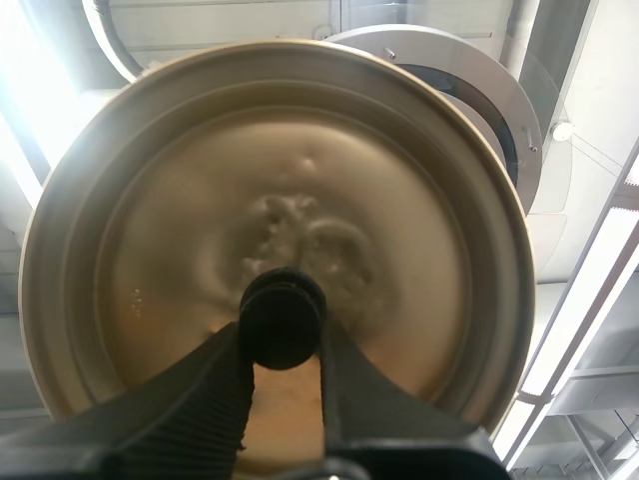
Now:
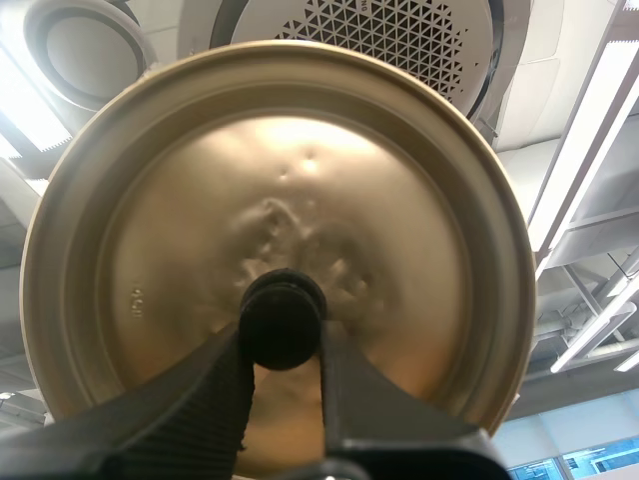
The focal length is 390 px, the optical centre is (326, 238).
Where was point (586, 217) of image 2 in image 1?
[590, 367]
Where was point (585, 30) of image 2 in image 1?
[591, 191]
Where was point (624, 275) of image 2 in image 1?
[633, 438]
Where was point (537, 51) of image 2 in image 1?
[547, 204]
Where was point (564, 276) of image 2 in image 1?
[567, 427]
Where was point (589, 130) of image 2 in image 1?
[594, 283]
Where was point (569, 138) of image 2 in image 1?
[575, 287]
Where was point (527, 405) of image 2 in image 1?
out of view
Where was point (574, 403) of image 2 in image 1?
out of view
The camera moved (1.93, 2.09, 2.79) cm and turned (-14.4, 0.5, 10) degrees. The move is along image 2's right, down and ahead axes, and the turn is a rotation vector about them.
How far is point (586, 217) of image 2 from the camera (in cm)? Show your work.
Same point in image 1: (590, 367)
Lens distortion: small
With the camera's turn undone = (590, 367) rotated by (14.4, -0.5, -10) degrees = (585, 220)
Shift in y = 220 - 217 = 3 px, too small to triangulate
Estimated depth: about 208.2 cm
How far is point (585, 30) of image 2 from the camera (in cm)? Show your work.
Same point in image 1: (591, 191)
Lens distortion: small
With the camera's turn undone = (591, 191) rotated by (14.4, -0.5, -10) degrees = (585, 37)
Shift in y = 37 - 30 = 7 px, too small to triangulate
Estimated depth: about 156.1 cm
